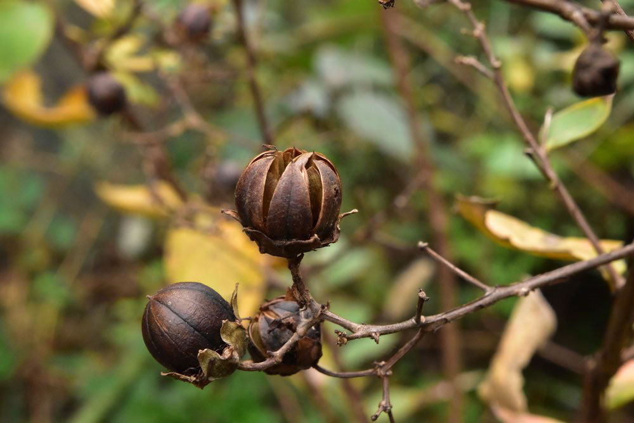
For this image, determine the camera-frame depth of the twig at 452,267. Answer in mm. 109
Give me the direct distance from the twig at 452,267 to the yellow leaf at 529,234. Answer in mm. 24
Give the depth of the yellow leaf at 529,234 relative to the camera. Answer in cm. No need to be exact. 13
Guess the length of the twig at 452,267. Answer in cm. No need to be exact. 1
